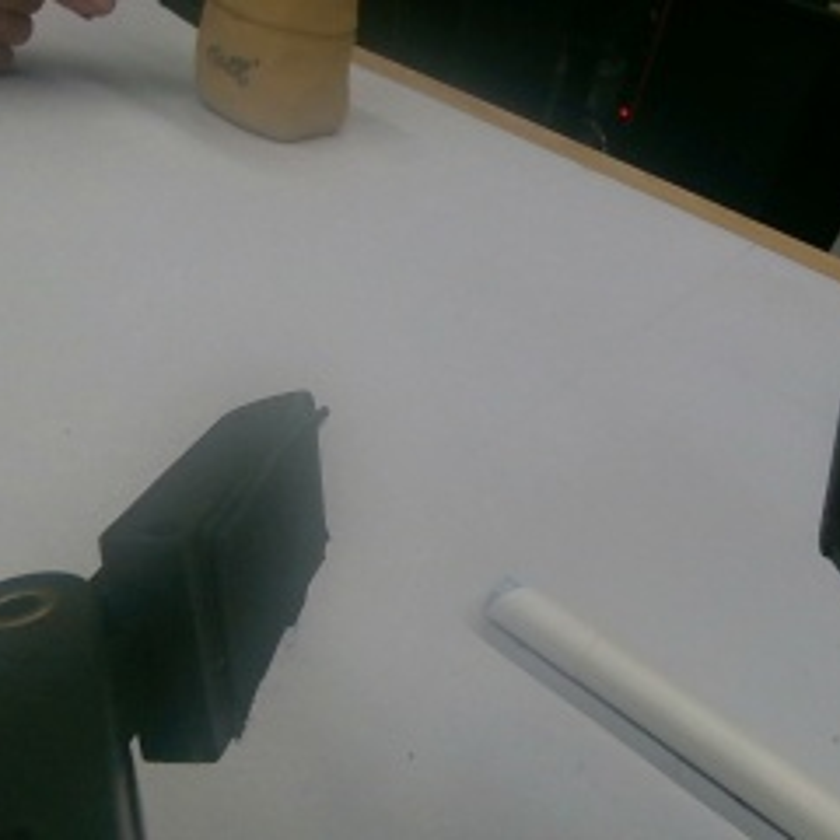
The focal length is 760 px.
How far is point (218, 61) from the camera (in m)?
0.396
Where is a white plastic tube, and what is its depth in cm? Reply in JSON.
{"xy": [687, 726], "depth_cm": 17.8}
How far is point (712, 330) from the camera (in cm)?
35.2
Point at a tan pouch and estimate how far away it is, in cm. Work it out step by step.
Pixel: (274, 43)
Endpoints: (197, 70), (348, 70)
Size in pixels = 348 − 197 = 151 px
Physical size ≈ 7.9 cm
Distance from the camera = focal length × physical size / size in pixels = 760 × 7.9 / 151 = 39.8 cm
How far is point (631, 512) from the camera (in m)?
0.240
